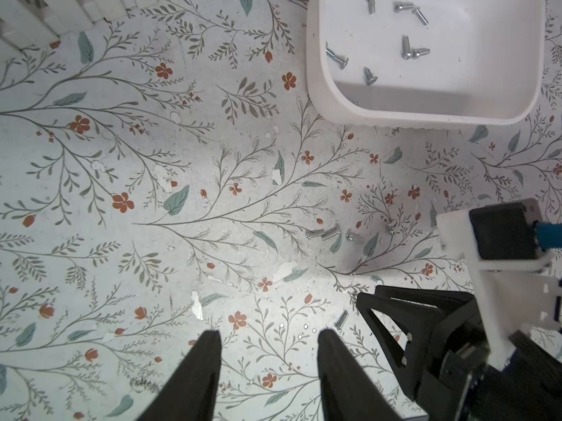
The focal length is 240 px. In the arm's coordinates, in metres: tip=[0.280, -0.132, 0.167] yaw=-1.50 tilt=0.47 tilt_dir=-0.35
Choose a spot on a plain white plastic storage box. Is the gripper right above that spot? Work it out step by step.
Plain white plastic storage box: pixel (473, 84)
Going straight down, the gripper lands at: (243, 253)
Gap right in the image ≈ 0.285 m
Gap up in the image ≈ 0.186 m
Image right, in the arm's axes = (cos(yaw), sin(yaw)) = (cos(-1.50), sin(-1.50)) = (0.071, -0.997)
Image up, in the arm's axes = (-sin(yaw), cos(yaw)) = (0.997, 0.071)
Move = gap right × image right + gap up × image up = 0.285 × (0.071, -0.997) + 0.186 × (0.997, 0.071) = (0.206, -0.271) m
Target = tip + move = (0.280, -0.132) + (0.206, -0.271) = (0.486, -0.403) m
Length of the move = √(0.206² + (-0.271)²) = 0.340 m
Lined up (within 0.02 m)? 0.340 ≥ 0.02, so no
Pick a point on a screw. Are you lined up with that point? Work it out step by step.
Screw: pixel (342, 60)
Going straight down, the gripper lands at: (243, 253)
Gap right in the image ≈ 0.109 m
Gap up in the image ≈ 0.195 m
Image right, in the arm's axes = (cos(yaw), sin(yaw)) = (cos(-1.50), sin(-1.50)) = (0.071, -0.997)
Image up, in the arm's axes = (-sin(yaw), cos(yaw)) = (0.997, 0.071)
Move = gap right × image right + gap up × image up = 0.109 × (0.071, -0.997) + 0.195 × (0.997, 0.071) = (0.202, -0.095) m
Target = tip + move = (0.280, -0.132) + (0.202, -0.095) = (0.482, -0.227) m
Length of the move = √(0.202² + (-0.095)²) = 0.223 m
Lined up (within 0.02 m)? 0.223 ≥ 0.02, so no
